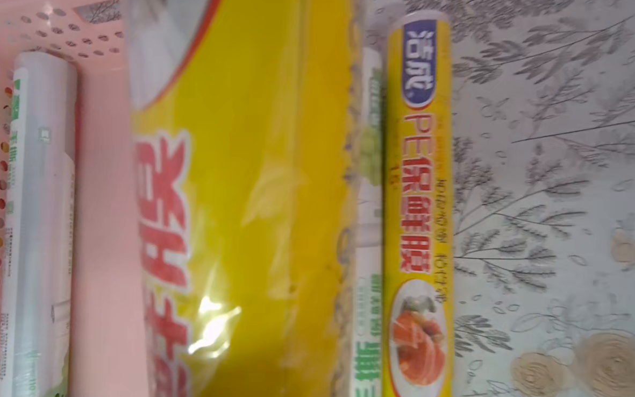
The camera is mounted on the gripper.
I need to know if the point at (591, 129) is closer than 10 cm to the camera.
no
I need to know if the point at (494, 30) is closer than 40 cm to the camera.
yes
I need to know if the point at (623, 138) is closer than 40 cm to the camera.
yes
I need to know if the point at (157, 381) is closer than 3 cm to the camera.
no
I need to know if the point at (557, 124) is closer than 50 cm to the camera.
yes
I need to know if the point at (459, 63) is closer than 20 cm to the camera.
no
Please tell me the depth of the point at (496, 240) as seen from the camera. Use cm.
27.4 cm
